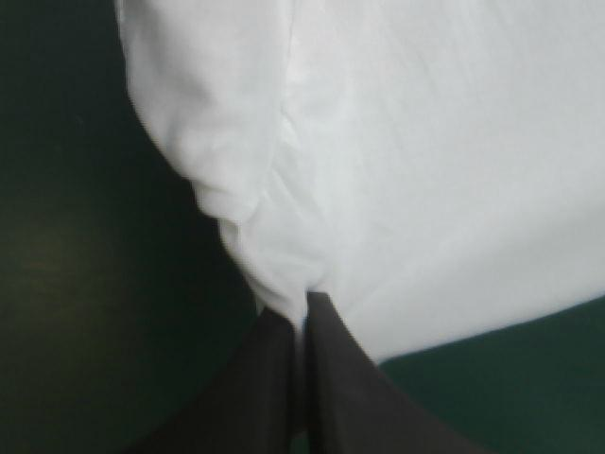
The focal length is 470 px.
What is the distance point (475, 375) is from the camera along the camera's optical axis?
195mm

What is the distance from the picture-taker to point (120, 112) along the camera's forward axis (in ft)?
0.560

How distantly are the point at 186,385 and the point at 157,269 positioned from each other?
0.048 m

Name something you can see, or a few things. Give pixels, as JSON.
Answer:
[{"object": "T-shirt", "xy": [406, 161]}]

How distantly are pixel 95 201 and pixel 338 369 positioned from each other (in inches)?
5.01

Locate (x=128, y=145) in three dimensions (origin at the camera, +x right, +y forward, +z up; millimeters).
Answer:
(-63, 172, 22)

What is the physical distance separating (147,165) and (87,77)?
3.7 cm

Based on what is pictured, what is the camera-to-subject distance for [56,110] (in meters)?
0.169

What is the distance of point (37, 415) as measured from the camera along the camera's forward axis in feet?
0.585

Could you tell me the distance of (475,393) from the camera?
196mm

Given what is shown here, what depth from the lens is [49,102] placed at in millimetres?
169

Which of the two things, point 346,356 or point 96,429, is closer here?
point 346,356

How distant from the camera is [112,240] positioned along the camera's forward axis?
176 millimetres

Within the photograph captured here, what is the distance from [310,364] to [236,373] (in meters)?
0.019

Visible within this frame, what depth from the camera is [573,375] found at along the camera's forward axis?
0.666 ft

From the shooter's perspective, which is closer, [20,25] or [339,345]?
[339,345]

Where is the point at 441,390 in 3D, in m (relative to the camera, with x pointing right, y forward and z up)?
(0.059, 0.193, -0.076)
